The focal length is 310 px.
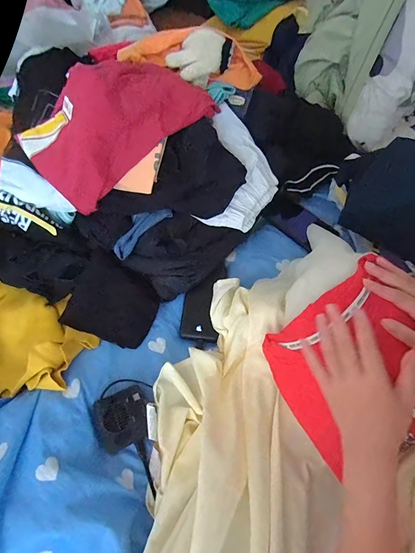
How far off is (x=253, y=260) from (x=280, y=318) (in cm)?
16.8

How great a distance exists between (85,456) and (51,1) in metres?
1.340

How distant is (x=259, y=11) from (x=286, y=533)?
1.236 m

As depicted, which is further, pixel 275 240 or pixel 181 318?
pixel 275 240

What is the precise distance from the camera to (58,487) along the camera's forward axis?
40.6cm

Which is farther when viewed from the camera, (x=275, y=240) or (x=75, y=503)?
(x=275, y=240)

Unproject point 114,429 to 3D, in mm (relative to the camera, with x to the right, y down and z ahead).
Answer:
(-137, 226, 455)

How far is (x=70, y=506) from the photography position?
39.9cm

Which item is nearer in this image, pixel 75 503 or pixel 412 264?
pixel 75 503

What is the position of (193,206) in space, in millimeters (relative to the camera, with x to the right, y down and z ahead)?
(-26, -128, 555)

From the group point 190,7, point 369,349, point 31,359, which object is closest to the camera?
point 369,349

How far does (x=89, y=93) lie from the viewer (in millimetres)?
500

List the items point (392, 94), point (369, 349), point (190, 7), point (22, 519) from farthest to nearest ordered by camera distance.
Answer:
point (190, 7) > point (392, 94) > point (22, 519) > point (369, 349)

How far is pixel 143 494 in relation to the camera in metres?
0.467

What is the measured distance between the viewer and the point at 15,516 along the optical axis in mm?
386

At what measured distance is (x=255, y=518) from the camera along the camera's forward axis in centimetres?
36.1

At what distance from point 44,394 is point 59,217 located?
325 millimetres

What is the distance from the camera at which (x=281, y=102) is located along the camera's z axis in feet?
2.247

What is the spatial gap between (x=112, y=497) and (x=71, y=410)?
13.3 centimetres

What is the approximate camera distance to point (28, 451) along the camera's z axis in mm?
431

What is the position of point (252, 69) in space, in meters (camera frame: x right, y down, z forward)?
(0.089, -0.413, 0.605)

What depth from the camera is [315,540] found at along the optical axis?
14.34 inches

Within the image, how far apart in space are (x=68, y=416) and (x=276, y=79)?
95.6cm
